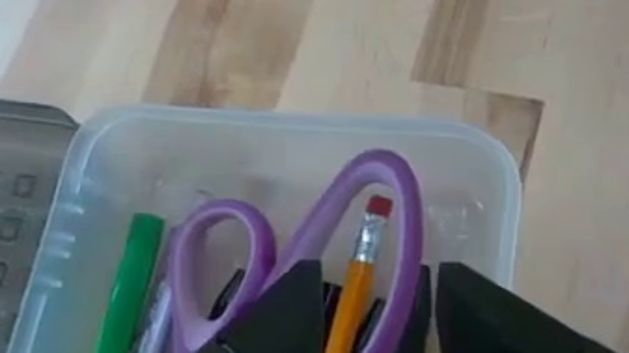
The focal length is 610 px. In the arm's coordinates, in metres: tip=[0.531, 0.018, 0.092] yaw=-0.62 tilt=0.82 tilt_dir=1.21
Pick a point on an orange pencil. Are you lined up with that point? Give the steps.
Orange pencil: at (359, 281)
Spot straight below the gripper: (424, 346)
Offset right in the picture ≈ -0.016 m
Offset up in the picture ≈ 0.018 m
Picture right, in the arm's axes = (cos(yaw), sin(yaw)) = (cos(-0.62), sin(-0.62)) = (0.814, -0.581)
Picture up, in the arm's axes = (-sin(yaw), cos(yaw)) = (0.581, 0.814)
Move = offset right * picture right + offset up * picture up = -0.016 * (0.814, -0.581) + 0.018 * (0.581, 0.814) = (-0.003, 0.024) m
New position = tip + move = (0.531, 0.018) + (-0.003, 0.024) = (0.528, 0.042) m
Length of the move = sqrt((-0.003)^2 + 0.024^2) = 0.024 m
Lined up (within 0.02 m)? 0.024 >= 0.02, so no
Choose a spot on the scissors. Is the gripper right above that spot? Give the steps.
Scissors: at (376, 167)
Spot straight below the gripper: (424, 346)
Offset right in the picture ≈ -0.008 m
Offset up in the picture ≈ 0.047 m
Picture right, in the arm's axes = (cos(yaw), sin(yaw)) = (cos(-0.62), sin(-0.62)) = (0.814, -0.581)
Picture up, in the arm's axes = (-sin(yaw), cos(yaw)) = (0.581, 0.814)
Move = offset right * picture right + offset up * picture up = -0.008 * (0.814, -0.581) + 0.047 * (0.581, 0.814) = (0.021, 0.043) m
New position = tip + move = (0.531, 0.018) + (0.021, 0.043) = (0.552, 0.061) m
Length of the move = sqrt(0.021^2 + 0.043^2) = 0.048 m
Lined up (within 0.02 m)? 0.048 >= 0.02, so no
